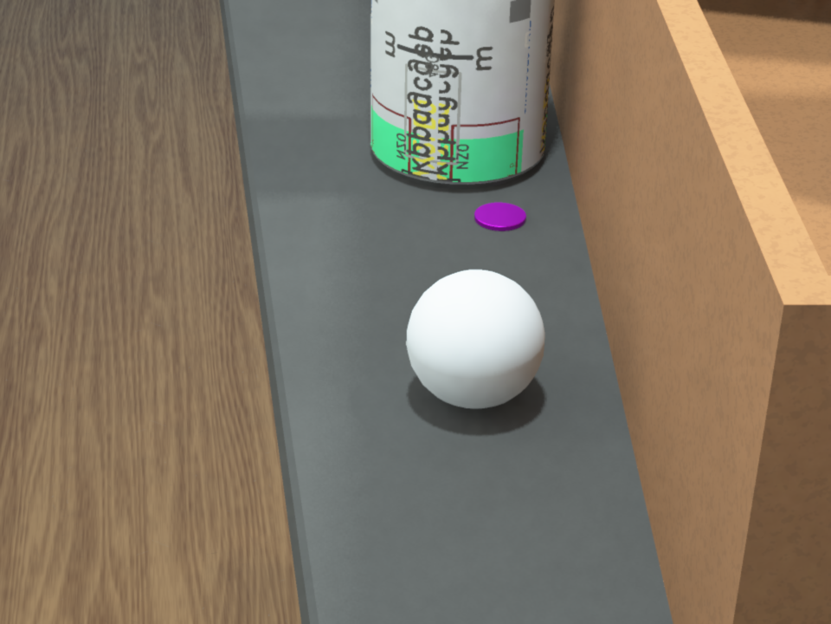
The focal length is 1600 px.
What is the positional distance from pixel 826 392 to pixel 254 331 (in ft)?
6.360

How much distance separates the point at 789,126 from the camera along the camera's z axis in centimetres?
63.1

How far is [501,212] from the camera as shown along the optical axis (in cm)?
56.7

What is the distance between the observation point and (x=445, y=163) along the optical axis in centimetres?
57.7

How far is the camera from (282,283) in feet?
1.726

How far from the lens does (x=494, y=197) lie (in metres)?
0.581

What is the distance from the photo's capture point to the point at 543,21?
0.565m

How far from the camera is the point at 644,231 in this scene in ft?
1.424

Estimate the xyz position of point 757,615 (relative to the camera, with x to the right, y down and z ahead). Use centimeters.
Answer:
(6.9, 6.1, 32.5)

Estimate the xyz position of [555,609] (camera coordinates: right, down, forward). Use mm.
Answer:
(34, 73, 394)

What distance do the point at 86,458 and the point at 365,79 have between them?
1370 millimetres

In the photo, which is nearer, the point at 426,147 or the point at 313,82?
the point at 426,147

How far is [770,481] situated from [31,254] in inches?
85.69

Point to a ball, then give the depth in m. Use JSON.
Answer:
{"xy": [475, 339], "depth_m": 0.442}

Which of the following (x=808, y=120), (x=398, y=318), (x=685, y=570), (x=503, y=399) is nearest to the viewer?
(x=685, y=570)

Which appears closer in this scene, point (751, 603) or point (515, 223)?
point (751, 603)

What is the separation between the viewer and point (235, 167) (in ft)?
8.670

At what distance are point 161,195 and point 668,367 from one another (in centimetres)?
221.5
